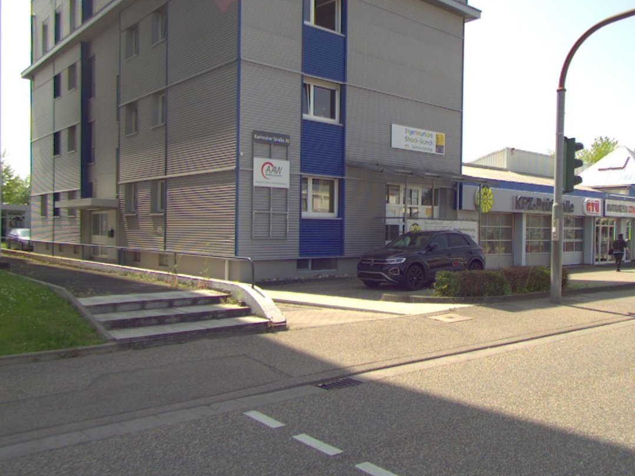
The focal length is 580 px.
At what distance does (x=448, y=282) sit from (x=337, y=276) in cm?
686

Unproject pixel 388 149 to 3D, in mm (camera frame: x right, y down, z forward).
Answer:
(2474, -2948, 20305)

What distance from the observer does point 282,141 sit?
17367 mm

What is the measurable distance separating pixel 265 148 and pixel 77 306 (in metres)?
10.1

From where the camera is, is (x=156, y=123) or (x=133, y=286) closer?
(x=133, y=286)

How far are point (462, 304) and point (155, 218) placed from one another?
1289 centimetres

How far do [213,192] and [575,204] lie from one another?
18634 millimetres

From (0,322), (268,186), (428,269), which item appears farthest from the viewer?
(268,186)

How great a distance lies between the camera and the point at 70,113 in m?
27.7

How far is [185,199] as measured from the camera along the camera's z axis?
18.9 metres

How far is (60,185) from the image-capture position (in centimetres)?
2916

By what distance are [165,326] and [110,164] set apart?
18.9 m

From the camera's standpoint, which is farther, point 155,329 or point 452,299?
point 452,299

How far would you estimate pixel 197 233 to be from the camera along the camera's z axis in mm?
18215

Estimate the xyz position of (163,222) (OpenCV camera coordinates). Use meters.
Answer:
(-5.22, -0.51, 19.93)

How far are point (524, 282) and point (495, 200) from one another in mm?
11438

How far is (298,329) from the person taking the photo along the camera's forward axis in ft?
26.9

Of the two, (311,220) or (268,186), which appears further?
(311,220)

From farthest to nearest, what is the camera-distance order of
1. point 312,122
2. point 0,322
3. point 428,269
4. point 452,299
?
point 312,122
point 428,269
point 452,299
point 0,322

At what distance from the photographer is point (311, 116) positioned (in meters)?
18.5

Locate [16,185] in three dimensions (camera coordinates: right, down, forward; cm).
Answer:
(-2881, -482, 5616)

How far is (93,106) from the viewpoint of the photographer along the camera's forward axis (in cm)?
2622

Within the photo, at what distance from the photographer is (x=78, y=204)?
23857mm
